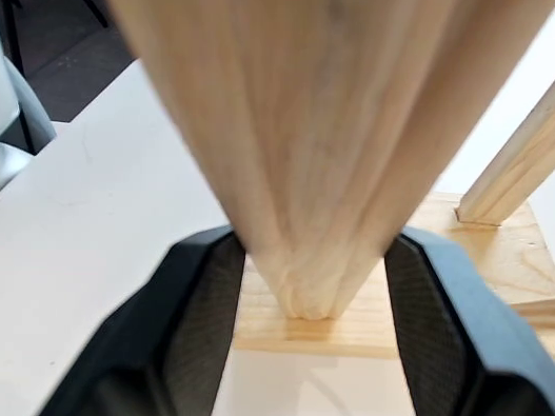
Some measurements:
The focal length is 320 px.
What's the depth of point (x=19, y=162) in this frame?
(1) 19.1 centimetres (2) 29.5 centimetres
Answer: 2
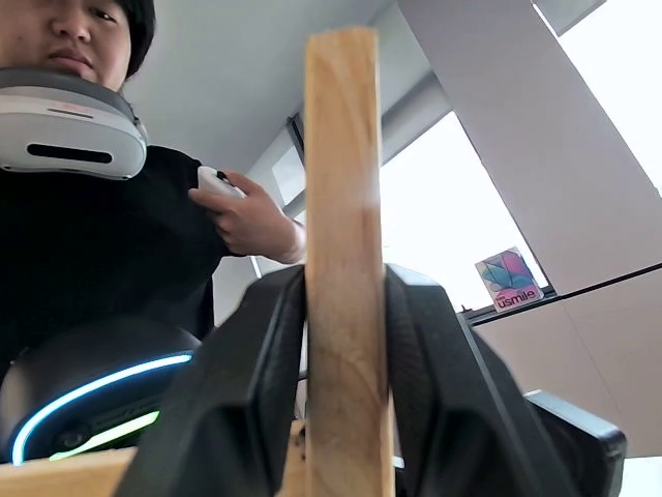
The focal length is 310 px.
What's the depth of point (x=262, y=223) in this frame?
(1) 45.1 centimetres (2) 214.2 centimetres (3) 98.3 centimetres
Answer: 1
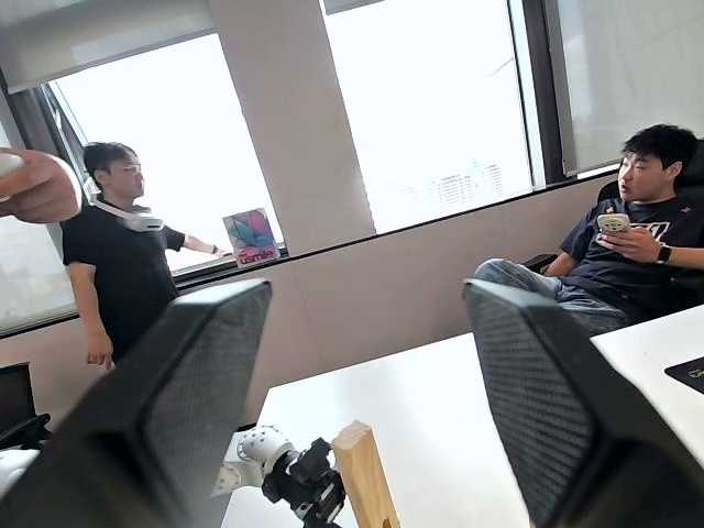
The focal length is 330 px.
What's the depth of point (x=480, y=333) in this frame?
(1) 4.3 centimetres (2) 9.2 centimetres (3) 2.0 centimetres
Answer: 2
